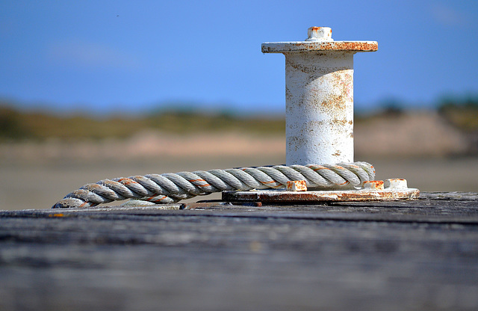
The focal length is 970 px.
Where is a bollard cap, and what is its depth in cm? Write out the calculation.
Pixel: (319, 43)
Edge pixels: (262, 45), (377, 43)
Apparent size = √((377 - 262)² + (45 - 43)²) = 115 px
Actual size ≈ 18.9 cm
Depth = focal length × actual size / apparent size = 970 × 18.9 / 115 = 159.4 cm
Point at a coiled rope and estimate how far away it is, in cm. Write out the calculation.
Pixel: (216, 182)
Edge pixels: (52, 207), (373, 169)
Apparent size = √((373 - 52)² + (207 - 169)²) = 323 px
Actual size ≈ 54.4 cm
Depth = focal length × actual size / apparent size = 970 × 54.4 / 323 = 163.4 cm
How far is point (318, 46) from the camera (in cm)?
157.7
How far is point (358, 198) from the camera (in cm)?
149.0
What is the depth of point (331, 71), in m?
1.601
